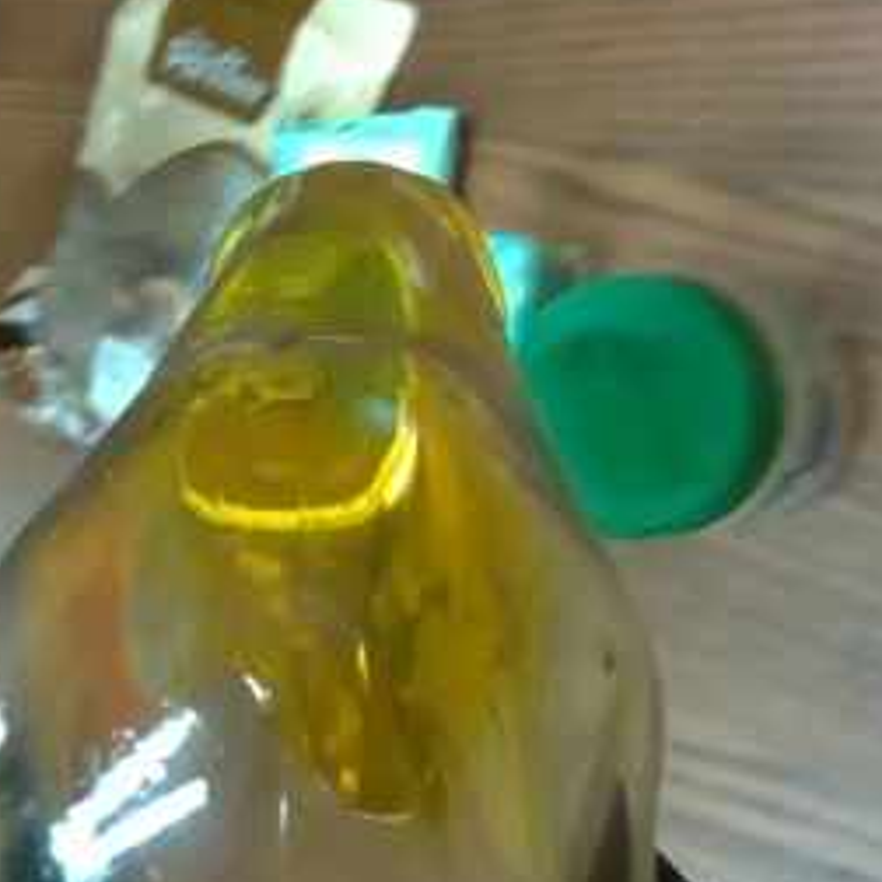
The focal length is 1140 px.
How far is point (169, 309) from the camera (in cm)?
47.3
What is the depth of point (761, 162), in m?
0.337
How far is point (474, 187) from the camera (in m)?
0.403
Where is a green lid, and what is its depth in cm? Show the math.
Position in the image: (652, 365)
Edges: (616, 279), (710, 524)
Span in the image = √((710 − 616)² + (524 − 279)²) = 262 px
Physical span ≈ 6.3 cm
Distance = focal length × physical span / span in the image = 1140 × 6.3 / 262 = 27.4 cm
